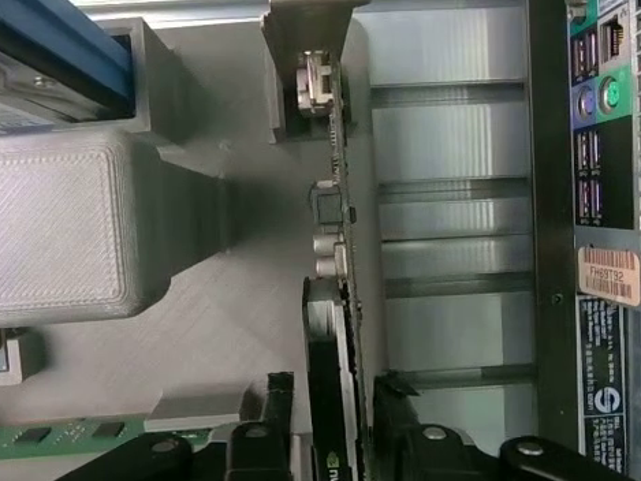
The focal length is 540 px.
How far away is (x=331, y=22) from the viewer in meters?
0.107

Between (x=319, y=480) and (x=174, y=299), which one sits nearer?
(x=319, y=480)

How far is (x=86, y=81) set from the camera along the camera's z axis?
0.463 ft

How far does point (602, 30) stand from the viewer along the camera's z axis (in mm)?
181

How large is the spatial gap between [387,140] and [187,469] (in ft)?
0.524

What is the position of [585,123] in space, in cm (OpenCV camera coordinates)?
(9.7, -4.3, 19.6)

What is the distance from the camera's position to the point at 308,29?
11.1 cm

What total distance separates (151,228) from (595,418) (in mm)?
201

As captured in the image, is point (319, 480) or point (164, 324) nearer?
point (319, 480)

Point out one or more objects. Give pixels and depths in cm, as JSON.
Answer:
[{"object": "gpu", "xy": [336, 301], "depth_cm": 14.6}]

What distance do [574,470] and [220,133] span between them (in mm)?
171

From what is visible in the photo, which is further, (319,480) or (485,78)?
(485,78)

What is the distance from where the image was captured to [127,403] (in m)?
0.220

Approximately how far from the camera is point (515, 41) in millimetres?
220

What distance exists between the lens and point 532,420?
0.227 m

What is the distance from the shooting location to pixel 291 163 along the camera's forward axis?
219 millimetres

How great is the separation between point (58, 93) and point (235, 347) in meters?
0.122

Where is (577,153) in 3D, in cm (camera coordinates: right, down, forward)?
(9.7, -3.3, 20.4)
